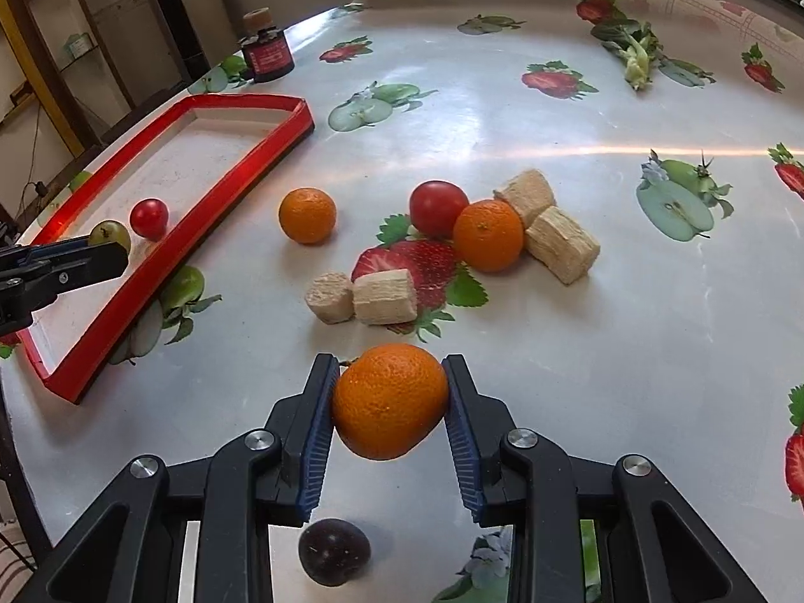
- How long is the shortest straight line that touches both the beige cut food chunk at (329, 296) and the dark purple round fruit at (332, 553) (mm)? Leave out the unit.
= 98
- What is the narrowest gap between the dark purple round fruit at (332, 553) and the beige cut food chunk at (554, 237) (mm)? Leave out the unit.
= 148
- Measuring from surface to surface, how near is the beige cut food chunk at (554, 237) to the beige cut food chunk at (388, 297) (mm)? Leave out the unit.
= 64
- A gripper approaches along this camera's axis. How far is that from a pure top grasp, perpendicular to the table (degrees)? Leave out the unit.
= 34
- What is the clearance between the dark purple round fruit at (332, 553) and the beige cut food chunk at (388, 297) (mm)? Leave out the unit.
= 93
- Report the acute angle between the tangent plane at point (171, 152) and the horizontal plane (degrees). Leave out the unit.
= 1
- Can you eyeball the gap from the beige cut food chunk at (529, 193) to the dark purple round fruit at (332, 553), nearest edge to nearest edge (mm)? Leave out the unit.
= 163
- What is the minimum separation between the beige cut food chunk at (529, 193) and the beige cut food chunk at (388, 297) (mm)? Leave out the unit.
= 64
